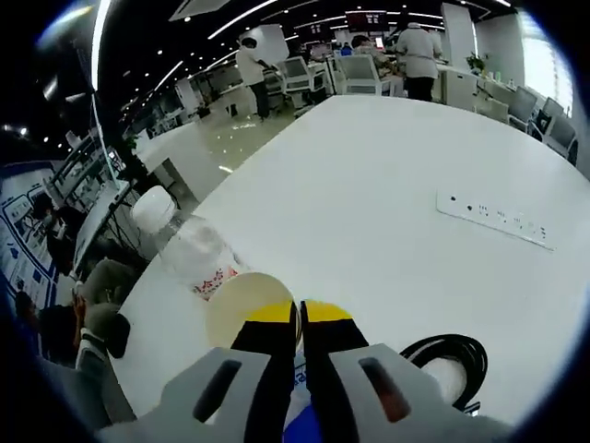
What distance separates the surface at x=321, y=76 from the surface at x=375, y=236? No need to be exact. Use a full sentence.
=> distance from the surface at x=321, y=76 to the surface at x=375, y=236 is roughly 283 centimeters
From the camera's viewpoint, is the surface at x=321, y=76 closer in than the surface at x=152, y=292?
=> No
Say the depth of the surface at x=372, y=365. No need to be exact. Use a full sentence.
=> The camera's distance to the surface at x=372, y=365 comes out to 5 centimeters.
What's the range from the camera to the surface at x=390, y=250? No need to be exact. Use a full sentence.
=> The estimated depth of the surface at x=390, y=250 from the camera is 22 centimeters.
How do the surface at x=375, y=236 and the surface at x=348, y=118 compare, which is closer to the camera? Use a full sentence.
=> Measured from the camera, the closer of the surface at x=375, y=236 and the surface at x=348, y=118 is the surface at x=375, y=236.
How far into the scene is the surface at x=349, y=64, counting from the camera? No need to be exact. Use a full sentence.
=> Along the camera's viewing axis, the surface at x=349, y=64 is 156 centimeters out.
